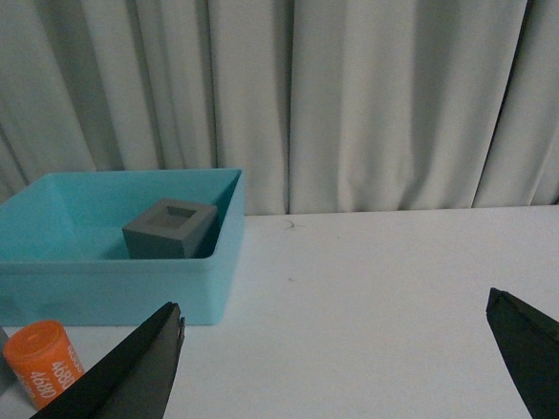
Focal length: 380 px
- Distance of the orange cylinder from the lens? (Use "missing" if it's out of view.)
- 32.4 cm.
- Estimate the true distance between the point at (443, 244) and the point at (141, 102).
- 50.4 cm.
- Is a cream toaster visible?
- Nope.
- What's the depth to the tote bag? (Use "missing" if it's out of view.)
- missing
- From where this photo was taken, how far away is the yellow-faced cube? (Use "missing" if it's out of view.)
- missing
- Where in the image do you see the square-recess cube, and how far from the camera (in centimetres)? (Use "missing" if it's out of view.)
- (171, 227), 50.0 cm
